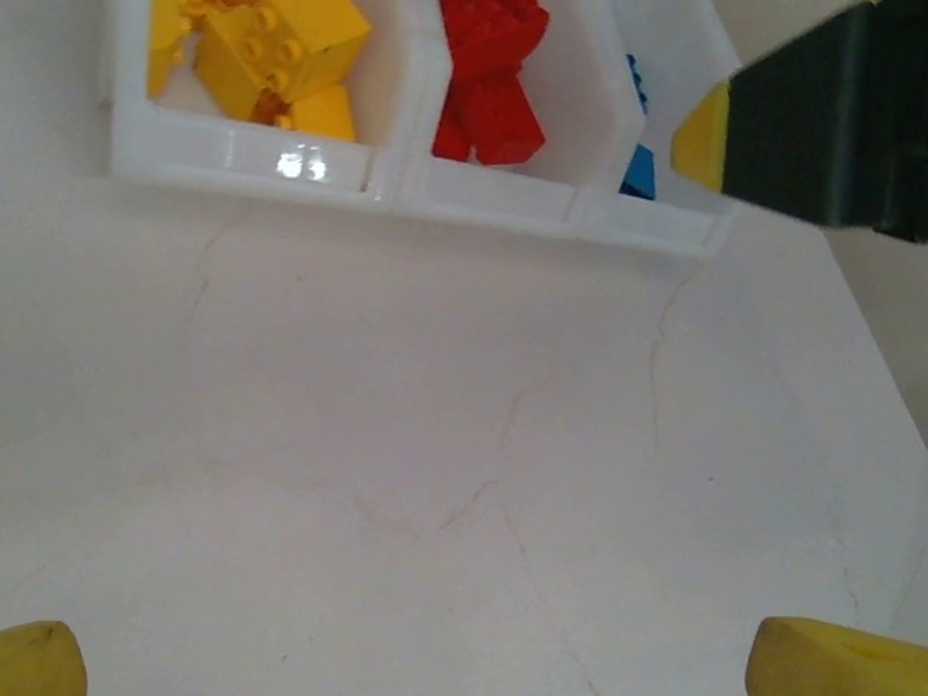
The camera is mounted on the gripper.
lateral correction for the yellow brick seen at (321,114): left
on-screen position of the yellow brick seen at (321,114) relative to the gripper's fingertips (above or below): above
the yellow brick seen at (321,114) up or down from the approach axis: up
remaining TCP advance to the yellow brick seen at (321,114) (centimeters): 25.6
